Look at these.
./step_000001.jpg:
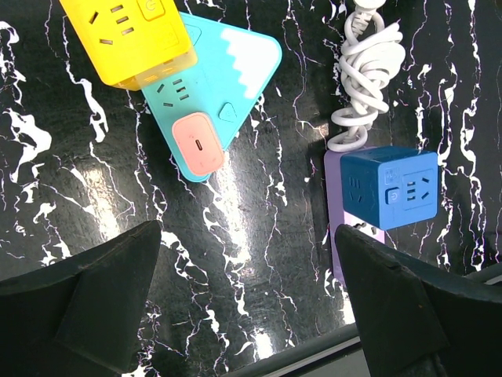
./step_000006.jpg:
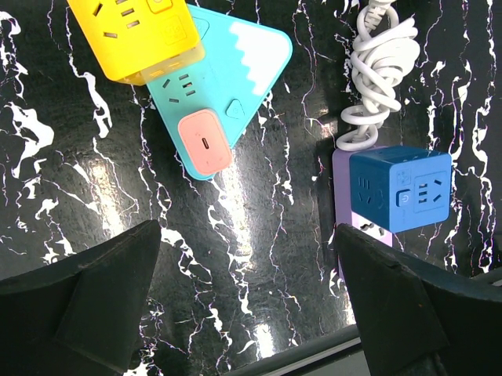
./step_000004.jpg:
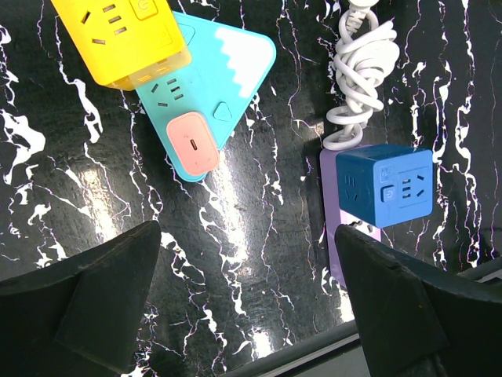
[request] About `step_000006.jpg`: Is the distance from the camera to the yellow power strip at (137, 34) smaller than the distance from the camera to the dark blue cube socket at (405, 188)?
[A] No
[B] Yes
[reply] [B] Yes
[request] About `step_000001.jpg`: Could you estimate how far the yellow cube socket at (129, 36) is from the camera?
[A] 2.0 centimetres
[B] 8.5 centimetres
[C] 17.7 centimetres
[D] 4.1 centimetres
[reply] [C] 17.7 centimetres
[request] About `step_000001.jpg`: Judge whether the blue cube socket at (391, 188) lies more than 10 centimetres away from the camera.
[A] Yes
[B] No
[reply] [A] Yes
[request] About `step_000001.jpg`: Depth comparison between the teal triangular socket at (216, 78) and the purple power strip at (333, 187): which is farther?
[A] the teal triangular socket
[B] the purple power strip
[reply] [B] the purple power strip
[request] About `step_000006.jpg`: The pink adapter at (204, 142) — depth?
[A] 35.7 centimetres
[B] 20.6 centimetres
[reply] [B] 20.6 centimetres
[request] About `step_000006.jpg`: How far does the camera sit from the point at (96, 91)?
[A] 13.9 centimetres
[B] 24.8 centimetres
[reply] [B] 24.8 centimetres
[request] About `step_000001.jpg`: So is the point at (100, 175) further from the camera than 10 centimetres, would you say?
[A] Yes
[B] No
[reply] [A] Yes
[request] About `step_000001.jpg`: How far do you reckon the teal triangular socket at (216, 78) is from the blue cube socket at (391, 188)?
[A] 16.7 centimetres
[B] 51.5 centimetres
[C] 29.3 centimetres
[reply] [A] 16.7 centimetres
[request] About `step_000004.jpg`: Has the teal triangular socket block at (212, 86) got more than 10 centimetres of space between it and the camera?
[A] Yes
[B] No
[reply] [A] Yes
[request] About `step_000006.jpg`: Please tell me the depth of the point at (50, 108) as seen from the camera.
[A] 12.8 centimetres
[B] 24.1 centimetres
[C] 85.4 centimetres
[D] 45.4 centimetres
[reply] [B] 24.1 centimetres
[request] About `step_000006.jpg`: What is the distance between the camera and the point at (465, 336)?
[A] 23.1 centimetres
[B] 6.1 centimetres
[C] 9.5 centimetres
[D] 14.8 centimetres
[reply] [B] 6.1 centimetres
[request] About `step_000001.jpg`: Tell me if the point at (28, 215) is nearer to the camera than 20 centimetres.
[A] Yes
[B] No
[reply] [B] No
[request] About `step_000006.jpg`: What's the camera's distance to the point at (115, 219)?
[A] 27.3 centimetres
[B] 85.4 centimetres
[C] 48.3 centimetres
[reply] [A] 27.3 centimetres
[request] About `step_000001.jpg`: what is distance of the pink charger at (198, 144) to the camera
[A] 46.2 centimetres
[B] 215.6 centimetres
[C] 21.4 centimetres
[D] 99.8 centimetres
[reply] [C] 21.4 centimetres
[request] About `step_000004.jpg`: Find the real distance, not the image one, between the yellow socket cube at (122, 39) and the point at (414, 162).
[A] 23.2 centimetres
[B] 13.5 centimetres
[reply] [A] 23.2 centimetres
